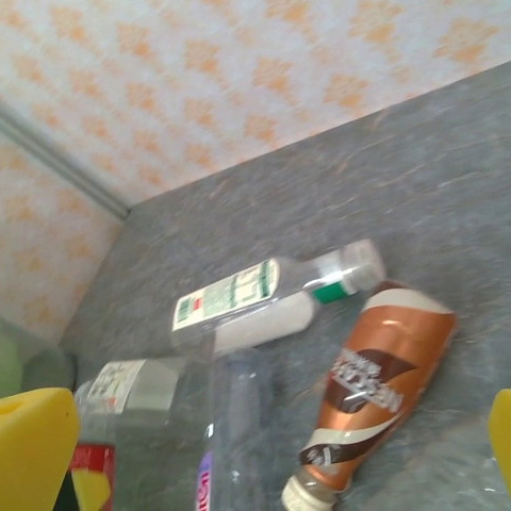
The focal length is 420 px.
Q: With the camera held level facing south, which way from centre lies the orange-brown bottle at 379,383, west or east?
A: West
Q: After a horizontal flip of this frame, like a selfie preview, where would the orange-brown bottle at 379,383 appear: right or left?
A: Left
